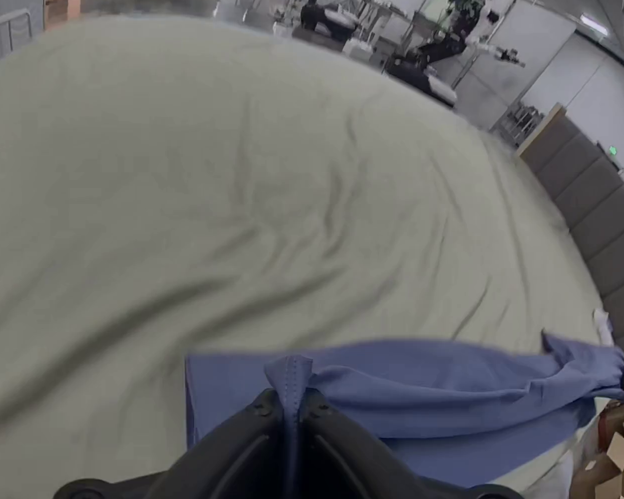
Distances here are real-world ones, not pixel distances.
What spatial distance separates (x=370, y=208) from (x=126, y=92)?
378mm

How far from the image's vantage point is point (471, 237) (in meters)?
0.413

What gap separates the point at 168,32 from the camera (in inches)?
20.36

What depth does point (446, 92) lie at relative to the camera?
7.170 ft

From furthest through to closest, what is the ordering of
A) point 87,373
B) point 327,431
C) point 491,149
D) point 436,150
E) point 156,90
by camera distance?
point 491,149 > point 436,150 > point 156,90 > point 87,373 > point 327,431

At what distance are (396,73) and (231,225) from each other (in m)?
2.602

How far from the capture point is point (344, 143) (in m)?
0.413

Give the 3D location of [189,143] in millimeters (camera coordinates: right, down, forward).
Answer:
(-135, -121, 288)

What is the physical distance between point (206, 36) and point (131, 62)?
11.03 inches

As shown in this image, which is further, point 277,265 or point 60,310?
point 277,265

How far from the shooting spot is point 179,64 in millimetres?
408

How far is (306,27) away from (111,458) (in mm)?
4183

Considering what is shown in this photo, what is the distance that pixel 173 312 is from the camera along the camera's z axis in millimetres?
179

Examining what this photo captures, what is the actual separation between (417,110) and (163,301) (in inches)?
32.36

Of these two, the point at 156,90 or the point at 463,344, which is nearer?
the point at 463,344

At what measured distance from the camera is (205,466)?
0.178ft

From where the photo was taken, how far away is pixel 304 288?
0.768ft

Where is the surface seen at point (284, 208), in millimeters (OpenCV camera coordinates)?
(-27, -41, 281)

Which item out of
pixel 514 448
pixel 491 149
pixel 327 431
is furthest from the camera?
pixel 491 149

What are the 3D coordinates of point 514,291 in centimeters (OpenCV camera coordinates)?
(33.3, 6.2, 38.7)

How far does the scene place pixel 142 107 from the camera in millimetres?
300

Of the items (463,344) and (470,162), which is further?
(470,162)

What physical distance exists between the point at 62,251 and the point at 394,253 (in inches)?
12.55
